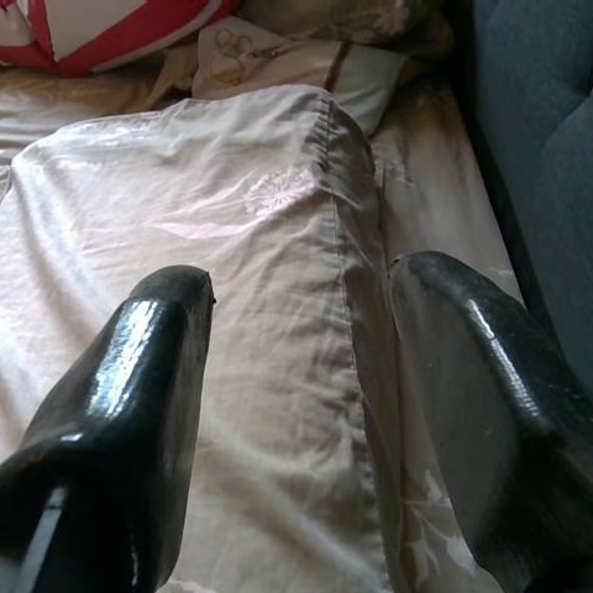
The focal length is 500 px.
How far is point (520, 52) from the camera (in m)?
0.463
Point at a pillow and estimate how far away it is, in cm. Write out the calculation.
Position in the image: (245, 58)
Opposite edges: (199, 54), (390, 95)
Span in pixels = √((390 − 199)² + (95 − 54)²) = 195 px
Physical span ≈ 27.3 cm
Distance from the camera = focal length × physical span ÷ span in pixels = 500 × 27.3 ÷ 195 = 70.0 cm
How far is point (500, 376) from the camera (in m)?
0.062
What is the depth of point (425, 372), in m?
0.088
